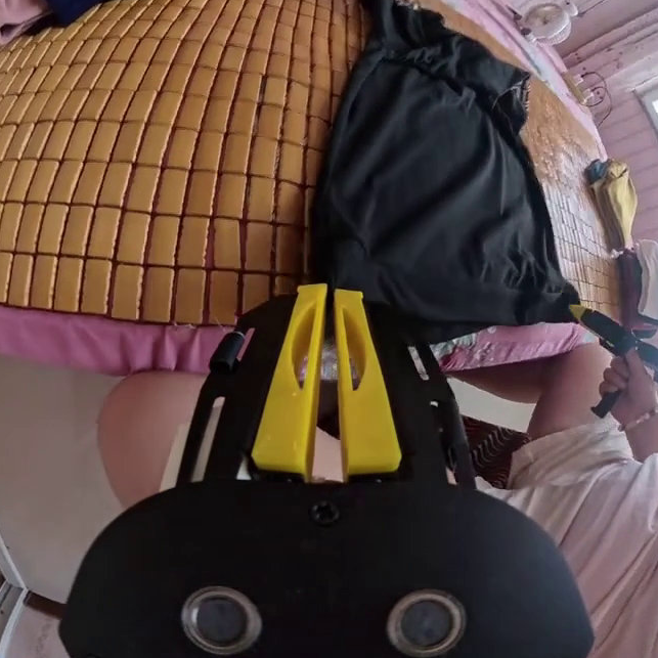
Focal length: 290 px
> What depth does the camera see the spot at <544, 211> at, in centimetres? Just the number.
38
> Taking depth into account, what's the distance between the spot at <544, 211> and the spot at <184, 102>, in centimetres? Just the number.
55
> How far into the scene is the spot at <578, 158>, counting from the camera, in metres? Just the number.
0.62
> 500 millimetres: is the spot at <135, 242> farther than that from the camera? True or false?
false
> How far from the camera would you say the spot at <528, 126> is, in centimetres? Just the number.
47
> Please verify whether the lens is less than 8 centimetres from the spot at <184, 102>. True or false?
false
